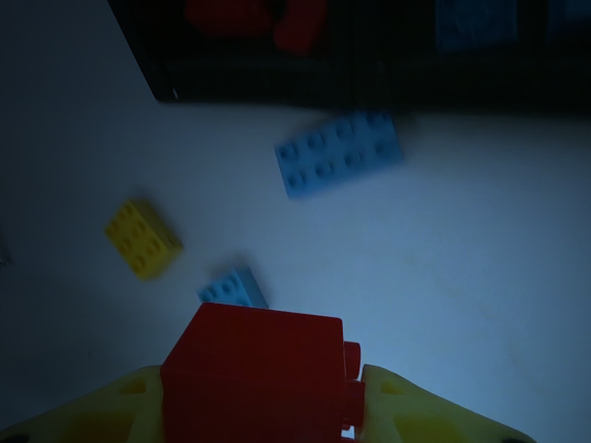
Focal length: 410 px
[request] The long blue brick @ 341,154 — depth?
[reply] The depth is 21.4 centimetres.
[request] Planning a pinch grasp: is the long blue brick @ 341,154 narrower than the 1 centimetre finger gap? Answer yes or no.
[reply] no
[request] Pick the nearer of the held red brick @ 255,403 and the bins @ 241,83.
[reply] The held red brick.
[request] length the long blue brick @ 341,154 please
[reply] Somewhere around 6.3 centimetres.
